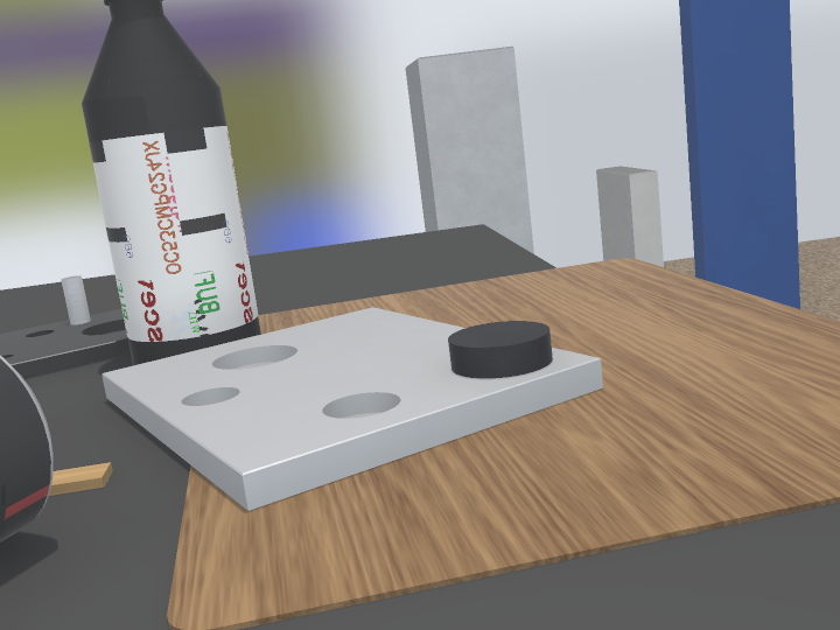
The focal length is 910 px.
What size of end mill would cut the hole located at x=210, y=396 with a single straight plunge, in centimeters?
around 2 cm
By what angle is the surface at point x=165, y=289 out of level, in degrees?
around 90 deg
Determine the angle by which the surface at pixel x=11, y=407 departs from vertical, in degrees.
around 24 deg
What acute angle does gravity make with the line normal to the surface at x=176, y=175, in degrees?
around 90 deg
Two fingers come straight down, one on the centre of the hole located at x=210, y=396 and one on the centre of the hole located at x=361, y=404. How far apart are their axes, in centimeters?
around 7 cm
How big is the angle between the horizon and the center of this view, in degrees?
around 12 deg
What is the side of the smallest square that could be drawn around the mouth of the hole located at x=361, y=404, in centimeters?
around 3 cm
